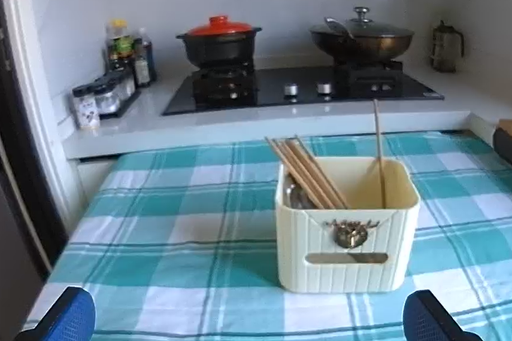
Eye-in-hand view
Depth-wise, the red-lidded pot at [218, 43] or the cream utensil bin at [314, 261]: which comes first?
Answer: The cream utensil bin
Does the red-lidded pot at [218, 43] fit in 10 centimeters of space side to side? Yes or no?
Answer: No
